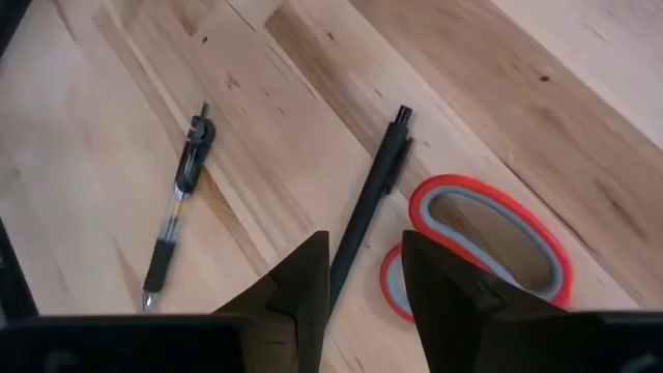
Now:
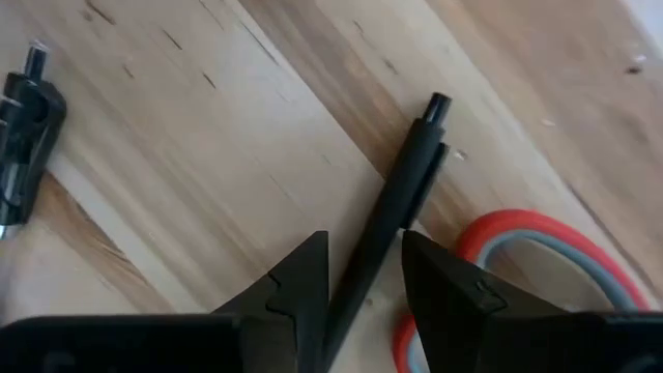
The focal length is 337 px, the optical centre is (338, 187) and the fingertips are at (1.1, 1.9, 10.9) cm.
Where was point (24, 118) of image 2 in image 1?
[197, 137]
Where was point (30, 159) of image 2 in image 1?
[197, 158]
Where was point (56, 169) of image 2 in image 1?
[208, 165]
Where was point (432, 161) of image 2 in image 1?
[400, 149]
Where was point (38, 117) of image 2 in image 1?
[203, 136]
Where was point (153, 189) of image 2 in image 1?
[253, 176]
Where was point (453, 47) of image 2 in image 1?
[417, 78]
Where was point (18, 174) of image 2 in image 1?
[192, 166]
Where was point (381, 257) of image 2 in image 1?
[371, 214]
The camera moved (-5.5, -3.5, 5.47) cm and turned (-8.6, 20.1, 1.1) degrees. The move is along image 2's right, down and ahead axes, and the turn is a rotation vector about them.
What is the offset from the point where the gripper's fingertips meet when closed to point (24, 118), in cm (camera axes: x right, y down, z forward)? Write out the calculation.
Same point in image 1: (197, 137)
Lens distortion: small
Corrected for the turn = (197, 137) rotated by (8.6, -20.1, -1.1) degrees = (13, 67)
Parallax in y = 67 - 118 = -51 px
Pixels from centre = 67 - 187 = -120 px
Depth = (focal length * move down - pixels from centre * move ahead) / parallax = (337 * (-3.5) - (-120) * 5.47) / (-51) = (-1179.5 - (-656.4)) / (-51) = -523.1 / (-51) = 10.3 cm
Right of the camera = (x - centre x) * depth / focal length = (24 - 338) * 10.3 / 337 = -9.6 cm
Down from the camera = (y - centre y) * depth / focal length = (118 - 187) * 10.3 / 337 = -2.1 cm
Offset = (right, down, depth) - fingertips = (-9.6, -2.1, 10.3) - (1.1, 1.9, 10.9) = (-10.7, -4.0, -0.6) cm
If I closed now, would that point be between the fingertips? no
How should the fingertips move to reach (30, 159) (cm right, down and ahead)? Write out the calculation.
Same point in image 1: (197, 158)
Lens distortion: small
Corrected for the turn = (197, 158) rotated by (8.6, -20.1, -1.1) degrees = (17, 96)
Parallax in y = 96 - 159 = -63 px
Pixels from centre = 96 - 187 = -91 px
Depth = (focal length * move down - pixels from centre * move ahead) / parallax = (337 * (-3.5) - (-91) * 5.47) / (-63) = (-1179.5 - (-497.77)) / (-63) = -681.73 / (-63) = 10.8 cm
Right of the camera = (x - centre x) * depth / focal length = (30 - 338) * 10.8 / 337 = -9.9 cm
Down from the camera = (y - centre y) * depth / focal length = (159 - 187) * 10.8 / 337 = -0.9 cm
Offset = (right, down, depth) - fingertips = (-9.9, -0.9, 10.8) - (1.1, 1.9, 10.9) = (-11.0, -2.8, -0.1) cm
If I closed now, would that point be between the fingertips? no
